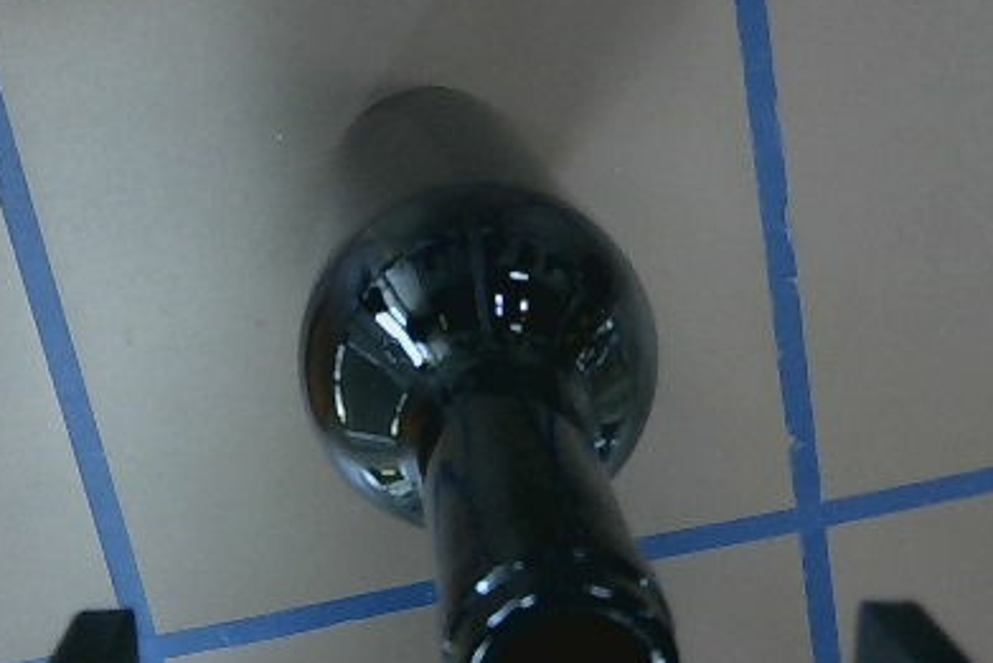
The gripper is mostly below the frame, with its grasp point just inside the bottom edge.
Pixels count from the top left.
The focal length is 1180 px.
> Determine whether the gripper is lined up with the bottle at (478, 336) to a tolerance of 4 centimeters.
yes
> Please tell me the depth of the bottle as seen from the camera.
21.2 centimeters
